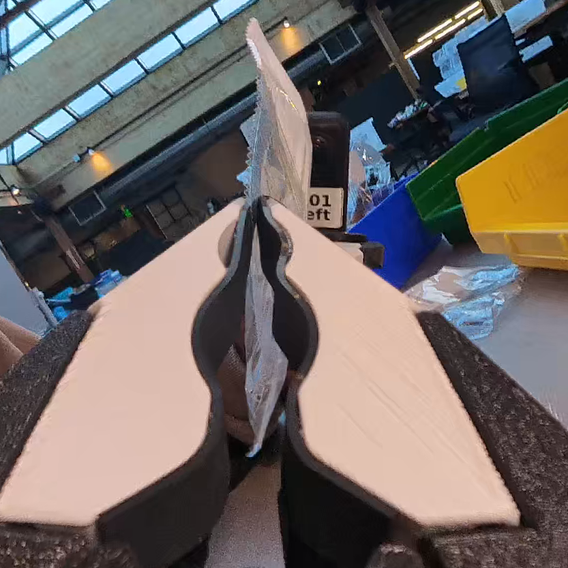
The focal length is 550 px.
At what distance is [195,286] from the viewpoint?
3.96 inches

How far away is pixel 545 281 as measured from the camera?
0.48 m

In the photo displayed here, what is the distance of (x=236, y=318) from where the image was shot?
0.11 m

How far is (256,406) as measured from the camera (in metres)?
0.16

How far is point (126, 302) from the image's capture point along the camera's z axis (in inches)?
3.81

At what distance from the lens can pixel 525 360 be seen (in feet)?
1.25

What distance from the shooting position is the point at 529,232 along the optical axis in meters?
0.45
